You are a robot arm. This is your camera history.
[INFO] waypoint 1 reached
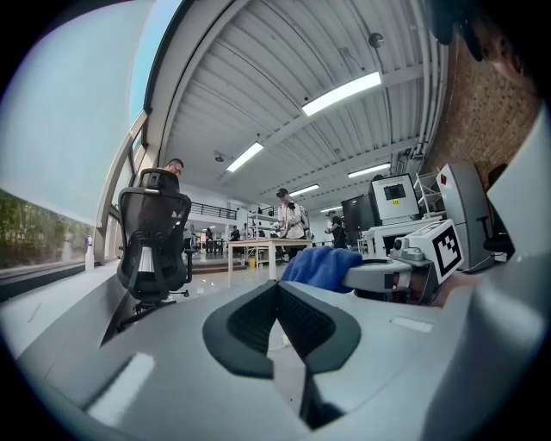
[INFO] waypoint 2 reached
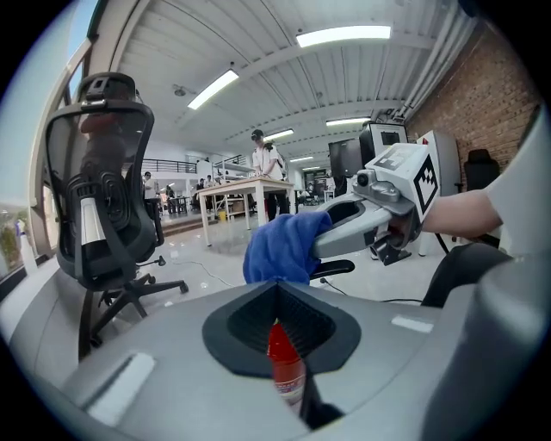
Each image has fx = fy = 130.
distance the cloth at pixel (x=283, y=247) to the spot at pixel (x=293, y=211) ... 1.96 meters.
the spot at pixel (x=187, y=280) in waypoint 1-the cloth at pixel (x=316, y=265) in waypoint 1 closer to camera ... The cloth at pixel (x=316, y=265) in waypoint 1.
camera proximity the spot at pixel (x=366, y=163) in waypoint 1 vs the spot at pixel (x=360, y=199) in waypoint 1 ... The spot at pixel (x=360, y=199) in waypoint 1.
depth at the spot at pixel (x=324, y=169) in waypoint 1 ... 3.67 meters.
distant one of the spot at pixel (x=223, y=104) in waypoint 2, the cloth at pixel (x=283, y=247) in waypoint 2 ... The spot at pixel (x=223, y=104) in waypoint 2.
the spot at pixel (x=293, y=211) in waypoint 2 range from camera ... 2.06 meters.
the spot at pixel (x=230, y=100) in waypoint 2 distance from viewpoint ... 2.19 meters.
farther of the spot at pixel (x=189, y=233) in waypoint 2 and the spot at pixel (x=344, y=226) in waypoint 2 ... The spot at pixel (x=189, y=233) in waypoint 2.
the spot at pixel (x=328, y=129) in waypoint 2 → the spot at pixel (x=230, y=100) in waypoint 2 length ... 3.27 meters.
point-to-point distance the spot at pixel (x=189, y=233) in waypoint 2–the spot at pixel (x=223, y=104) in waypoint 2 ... 2.95 meters.
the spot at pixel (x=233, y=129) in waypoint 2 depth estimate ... 3.44 meters.
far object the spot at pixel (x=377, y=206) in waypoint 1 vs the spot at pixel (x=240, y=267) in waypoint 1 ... The spot at pixel (x=240, y=267) in waypoint 1.
